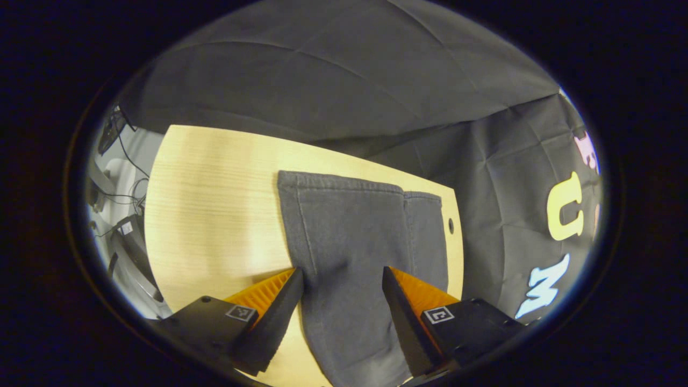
> Is point (286, 163) at less than 90 mm from the camera? (Y/N)
N
> If you stretched a string from point (268, 243) straight to point (431, 245), how long would it be (mm)?
366 mm
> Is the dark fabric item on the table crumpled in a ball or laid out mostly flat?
It is laid out mostly flat.
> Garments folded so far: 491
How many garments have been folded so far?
491 garments
> What's the depth of the table at pixel (215, 204) in this frame (mm)?
149 mm
> Give the 3D distance separating the table at pixel (215, 204) and point (398, 126). I need it in mm.
1086 mm
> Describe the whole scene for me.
A wide fisheye camera looks down at a light wood tabletop with a dark grey piece of clothing on it, and two black gripper fingers with orange inner faces reach in from the bottom. Dark cloth hangs behind the table, with some colourful letters on the right side. Cables and some equipment can be seen at the left edge.
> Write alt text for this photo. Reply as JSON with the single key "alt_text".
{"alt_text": "Fisheye view of two black and orange gripper fingers over a dark grey garment on a light wooden table"}
